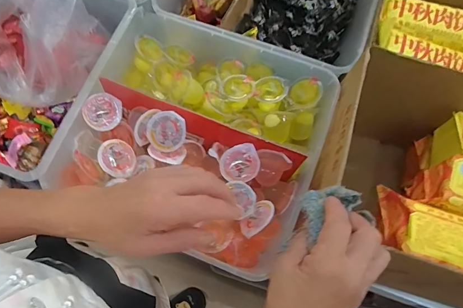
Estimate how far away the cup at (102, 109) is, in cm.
44.4
